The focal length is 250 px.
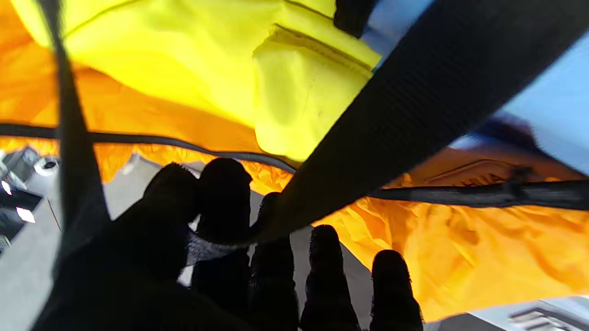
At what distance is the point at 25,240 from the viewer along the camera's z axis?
0.725 meters

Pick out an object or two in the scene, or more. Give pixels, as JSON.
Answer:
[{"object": "yellow panel", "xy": [303, 92]}, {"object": "broad black strap", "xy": [413, 105]}]
